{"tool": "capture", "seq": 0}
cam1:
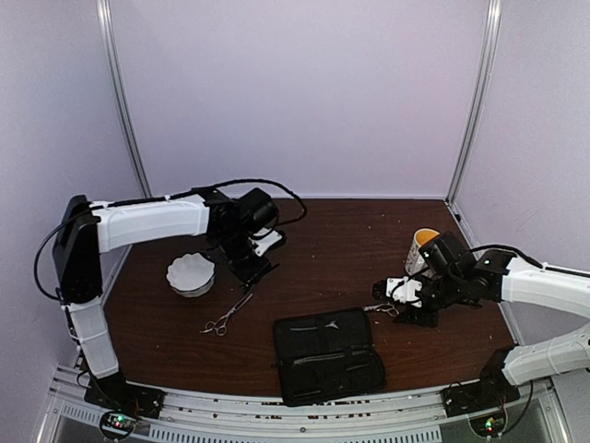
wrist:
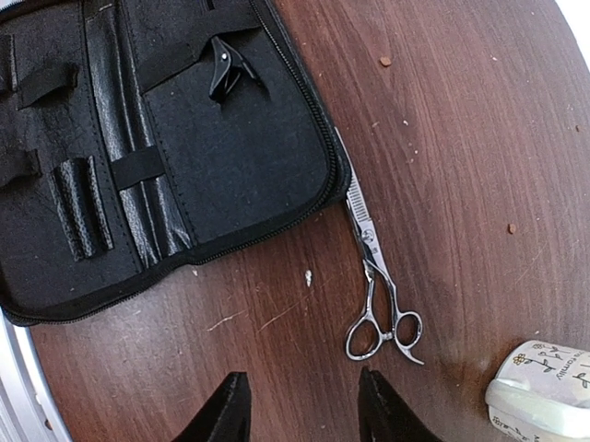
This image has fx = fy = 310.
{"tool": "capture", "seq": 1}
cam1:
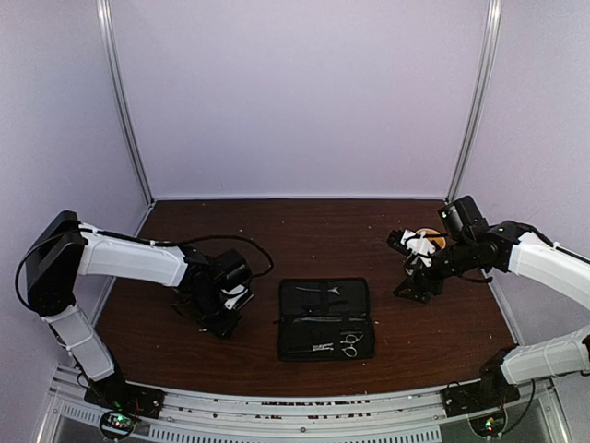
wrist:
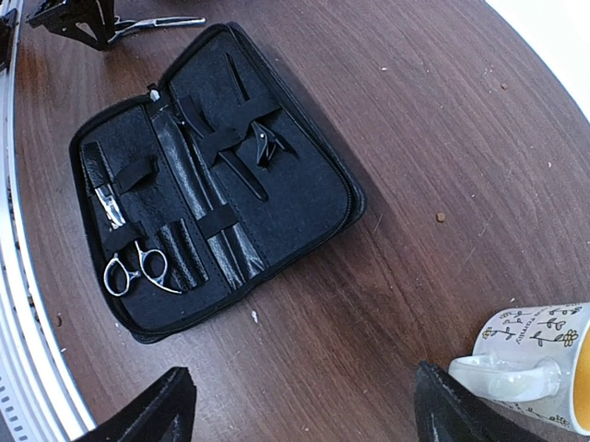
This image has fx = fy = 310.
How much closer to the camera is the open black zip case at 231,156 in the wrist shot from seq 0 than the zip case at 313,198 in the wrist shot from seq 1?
0.060m

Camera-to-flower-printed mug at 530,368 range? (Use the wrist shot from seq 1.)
about 0.134m

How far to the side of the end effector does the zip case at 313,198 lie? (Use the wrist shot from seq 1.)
0.008m right

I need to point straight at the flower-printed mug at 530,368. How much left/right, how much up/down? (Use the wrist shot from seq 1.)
0.134m right / 0.048m down

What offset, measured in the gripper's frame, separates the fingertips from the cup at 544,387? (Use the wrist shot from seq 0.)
0.172m right / 0.083m down / 0.029m forward

